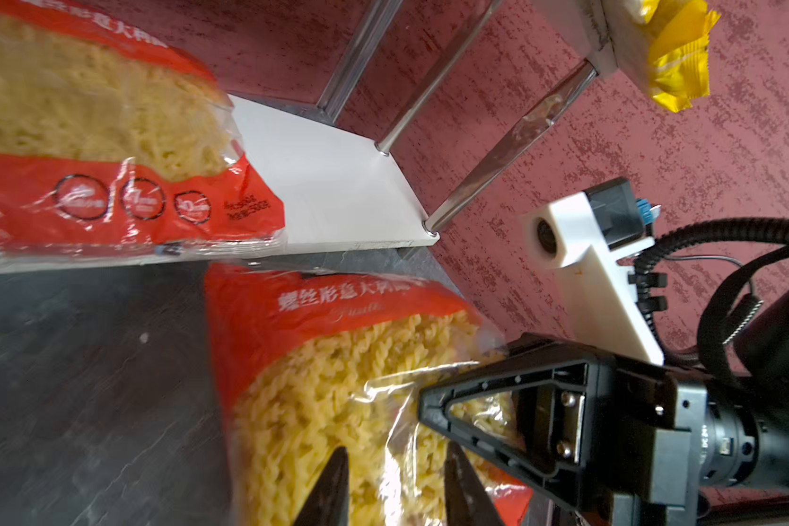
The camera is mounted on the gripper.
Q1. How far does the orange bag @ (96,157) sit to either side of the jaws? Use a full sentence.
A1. To line the gripper up with the orange bag @ (96,157), it needs to move 162 millimetres to the left.

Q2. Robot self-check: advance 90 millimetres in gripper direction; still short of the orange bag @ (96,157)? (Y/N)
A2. Y

